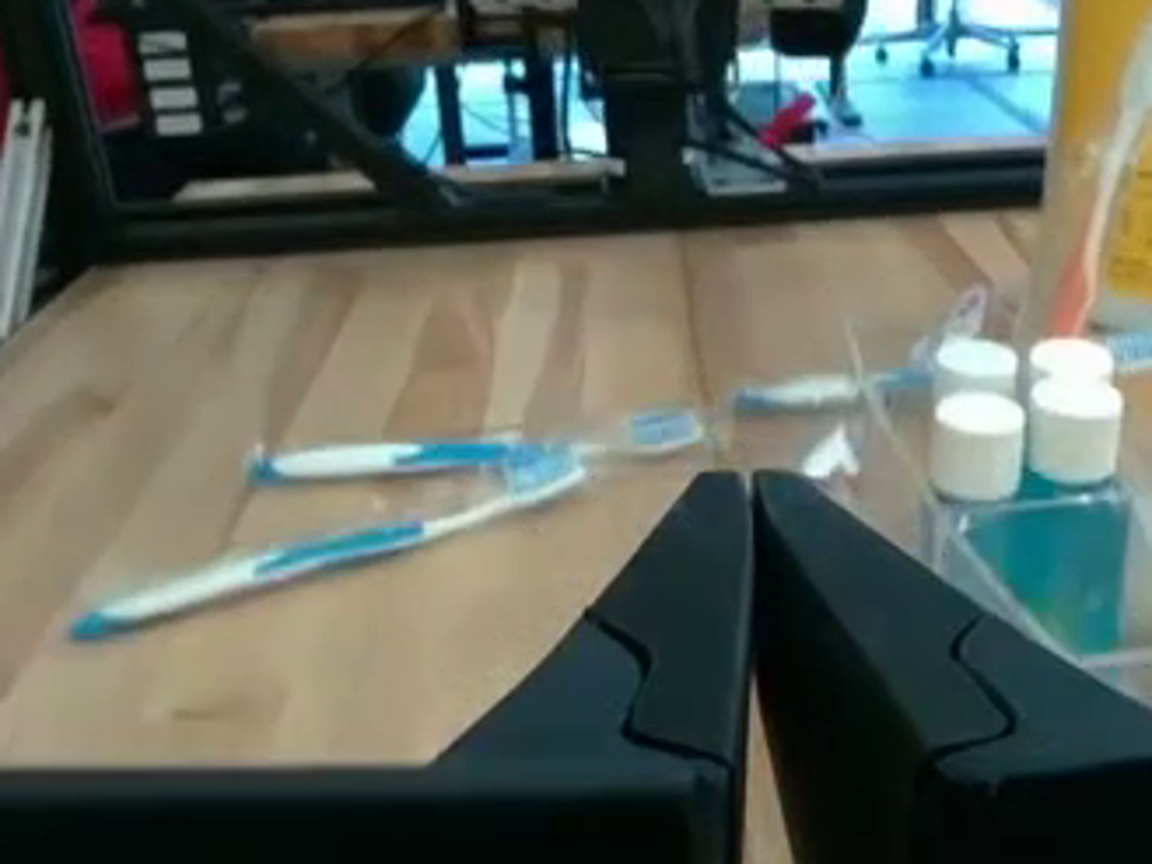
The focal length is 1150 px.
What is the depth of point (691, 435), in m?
0.481
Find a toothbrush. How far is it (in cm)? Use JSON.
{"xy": [547, 466], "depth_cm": 46.2}
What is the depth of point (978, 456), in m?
0.289
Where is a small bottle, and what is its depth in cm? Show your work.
Location: (1055, 540)
Edges: (999, 515), (1129, 515)
Apparent span = 1129 − 999 = 130 px
True span ≈ 3.5 cm
Depth = focal length × true span / apparent span = 1150 × 3.5 / 130 = 31.0 cm
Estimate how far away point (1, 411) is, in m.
0.538
